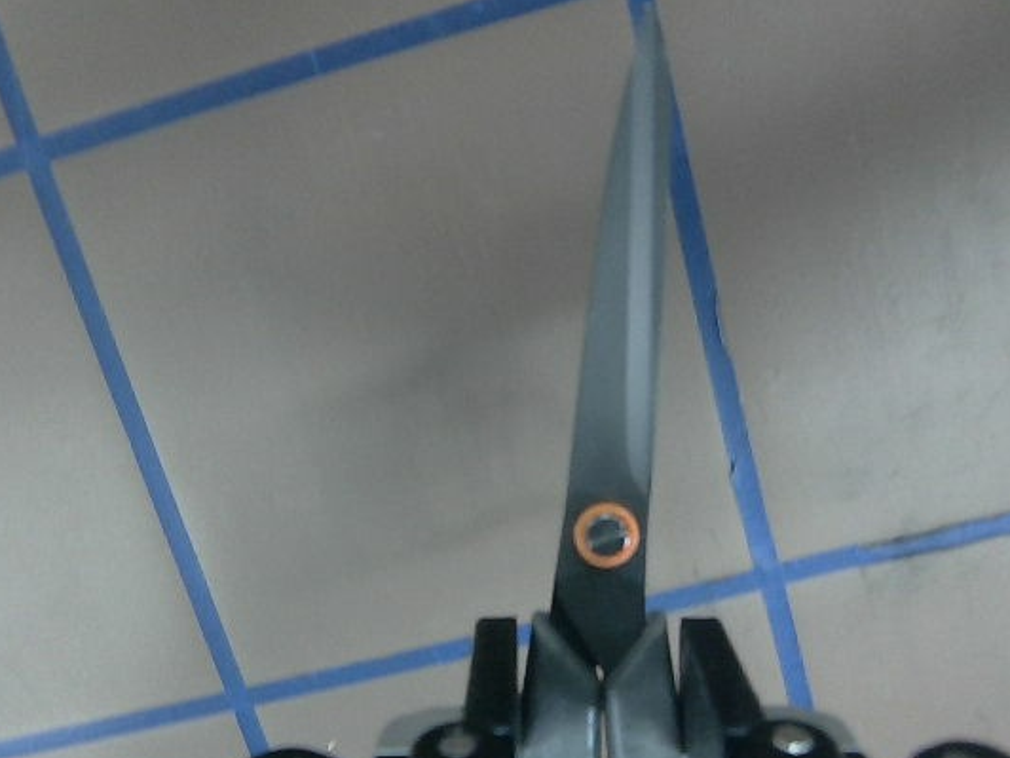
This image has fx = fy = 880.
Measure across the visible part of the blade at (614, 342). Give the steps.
Physical span ≈ 11.0 cm
Opposite edges: (594, 663), (632, 64)
Span in pixels = √((632 - 594)² + (663 - 64)²) = 600 px
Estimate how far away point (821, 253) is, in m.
0.351
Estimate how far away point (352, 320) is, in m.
0.364
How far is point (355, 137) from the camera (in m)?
0.349
